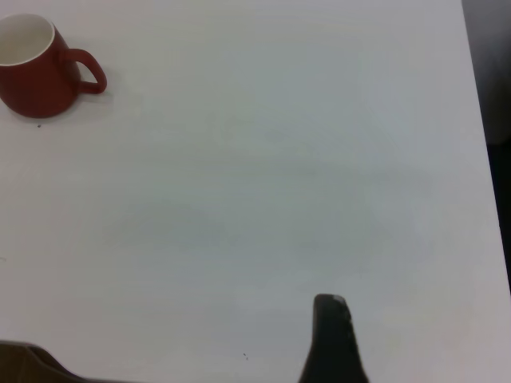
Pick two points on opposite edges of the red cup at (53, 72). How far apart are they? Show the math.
Physical size ≈ 10.7 cm
Edge pixels: (53, 24), (53, 116)
Apparent size = 116 − 24 = 92 px
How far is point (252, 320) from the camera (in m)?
0.465
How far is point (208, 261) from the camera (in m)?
0.494
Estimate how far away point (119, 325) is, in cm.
46.2
